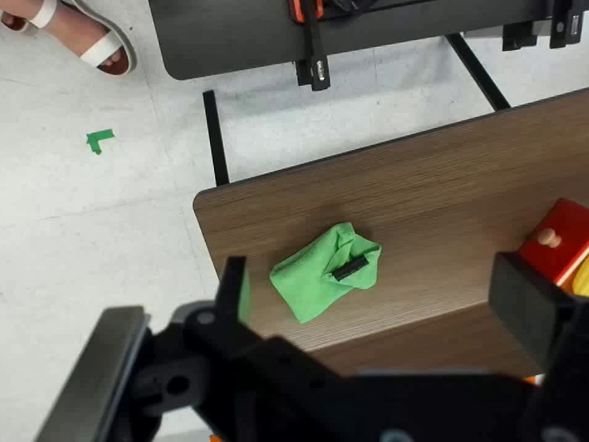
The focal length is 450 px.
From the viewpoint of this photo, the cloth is 644 mm away.
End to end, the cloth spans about 153 mm.
